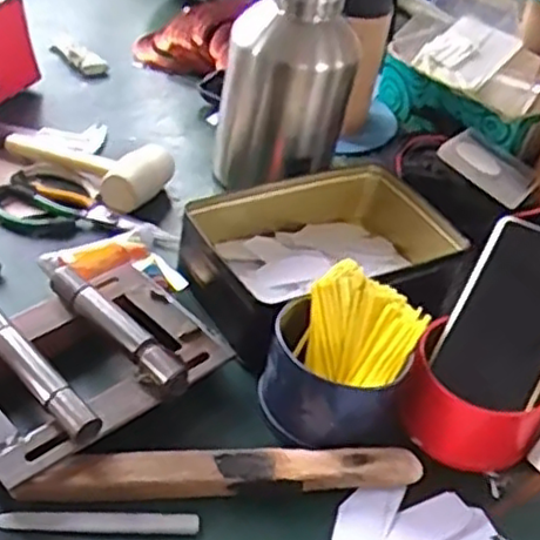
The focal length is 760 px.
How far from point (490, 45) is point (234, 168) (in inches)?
12.87

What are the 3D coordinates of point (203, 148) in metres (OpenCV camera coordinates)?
(-0.079, -0.141, 0.912)

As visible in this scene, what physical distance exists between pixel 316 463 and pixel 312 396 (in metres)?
0.047

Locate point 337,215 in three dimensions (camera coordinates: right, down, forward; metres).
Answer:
(0.067, -0.053, 0.787)

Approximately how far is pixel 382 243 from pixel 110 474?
1.281 feet

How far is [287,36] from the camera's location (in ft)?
2.450

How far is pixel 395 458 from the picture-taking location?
54.6 cm

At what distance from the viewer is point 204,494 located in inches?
19.87

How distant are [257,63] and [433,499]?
1.435 ft

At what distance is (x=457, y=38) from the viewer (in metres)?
0.991

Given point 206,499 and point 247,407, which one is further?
point 247,407

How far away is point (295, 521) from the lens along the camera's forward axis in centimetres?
50.6

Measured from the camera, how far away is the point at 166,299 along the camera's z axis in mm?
616

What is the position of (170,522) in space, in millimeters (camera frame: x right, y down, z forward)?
(-66, 168, 489)

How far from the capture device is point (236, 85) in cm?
77.6

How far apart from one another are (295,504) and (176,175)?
0.420 m

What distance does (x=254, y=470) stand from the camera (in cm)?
51.5

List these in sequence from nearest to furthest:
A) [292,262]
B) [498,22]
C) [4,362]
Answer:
1. [4,362]
2. [292,262]
3. [498,22]

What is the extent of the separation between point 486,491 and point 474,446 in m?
0.033

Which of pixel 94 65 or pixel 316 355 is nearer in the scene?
pixel 316 355

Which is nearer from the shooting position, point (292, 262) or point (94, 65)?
point (292, 262)

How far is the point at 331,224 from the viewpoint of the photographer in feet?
2.547

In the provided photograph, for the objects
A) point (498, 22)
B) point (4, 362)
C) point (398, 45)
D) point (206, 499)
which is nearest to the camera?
point (206, 499)
